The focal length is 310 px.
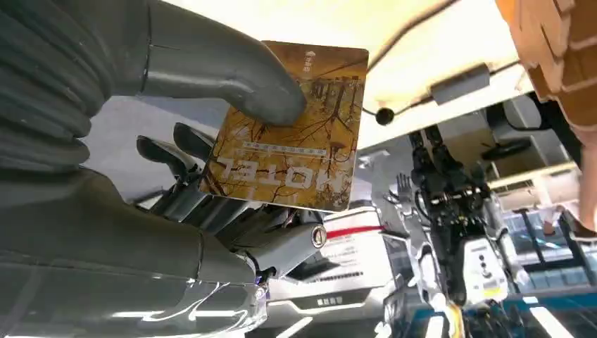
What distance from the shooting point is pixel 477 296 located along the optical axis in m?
1.748

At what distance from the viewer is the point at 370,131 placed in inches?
21.24

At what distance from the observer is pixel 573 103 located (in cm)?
18.2

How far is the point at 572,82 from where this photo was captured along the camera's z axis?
0.165 meters

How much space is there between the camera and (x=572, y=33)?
0.145 m

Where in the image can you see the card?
(290, 130)
